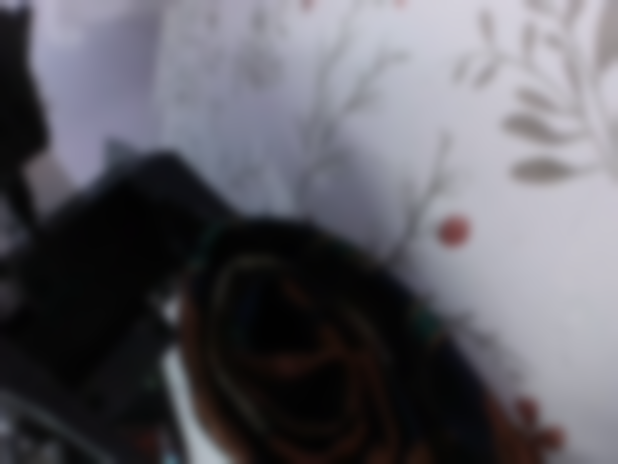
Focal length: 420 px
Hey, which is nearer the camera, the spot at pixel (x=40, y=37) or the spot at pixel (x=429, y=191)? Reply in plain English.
The spot at pixel (x=429, y=191) is in front.
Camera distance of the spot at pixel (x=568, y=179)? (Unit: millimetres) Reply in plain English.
Approximately 52 millimeters.
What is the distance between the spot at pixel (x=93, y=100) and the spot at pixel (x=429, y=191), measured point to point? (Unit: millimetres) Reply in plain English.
The distance is about 542 millimeters.
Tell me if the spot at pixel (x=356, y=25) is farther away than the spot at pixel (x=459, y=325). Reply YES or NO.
YES.
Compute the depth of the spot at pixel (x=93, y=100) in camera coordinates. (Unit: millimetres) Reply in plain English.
Somewhere near 490 millimeters.
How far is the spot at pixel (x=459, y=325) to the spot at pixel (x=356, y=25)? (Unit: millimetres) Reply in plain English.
Around 75 millimeters, point to point.
